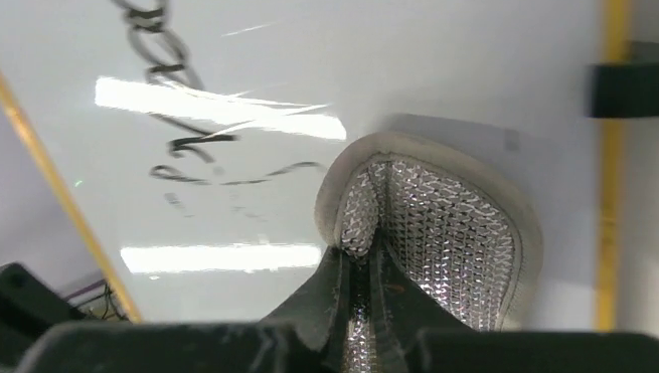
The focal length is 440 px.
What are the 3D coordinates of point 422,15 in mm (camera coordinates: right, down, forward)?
(26, -48, 121)

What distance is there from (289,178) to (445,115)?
60mm

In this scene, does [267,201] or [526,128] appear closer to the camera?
[526,128]

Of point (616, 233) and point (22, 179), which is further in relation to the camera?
point (22, 179)

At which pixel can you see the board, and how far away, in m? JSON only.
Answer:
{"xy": [342, 37], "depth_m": 0.131}

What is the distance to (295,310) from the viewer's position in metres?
0.088

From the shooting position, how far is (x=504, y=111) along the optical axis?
125 mm

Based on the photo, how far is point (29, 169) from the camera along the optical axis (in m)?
0.570

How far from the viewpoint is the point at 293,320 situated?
8.1 cm

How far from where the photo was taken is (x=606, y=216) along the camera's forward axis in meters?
0.137

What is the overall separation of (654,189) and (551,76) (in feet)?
0.181

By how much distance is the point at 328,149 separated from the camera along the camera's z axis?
148 mm

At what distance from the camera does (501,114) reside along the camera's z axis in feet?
0.413

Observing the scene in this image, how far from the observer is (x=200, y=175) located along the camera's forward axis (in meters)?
0.171

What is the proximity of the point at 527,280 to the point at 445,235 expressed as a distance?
32 millimetres

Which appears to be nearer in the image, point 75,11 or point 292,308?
point 292,308

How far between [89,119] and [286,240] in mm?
89

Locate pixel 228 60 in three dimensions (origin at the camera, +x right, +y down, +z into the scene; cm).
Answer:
(-3.3, -4.1, 14.6)
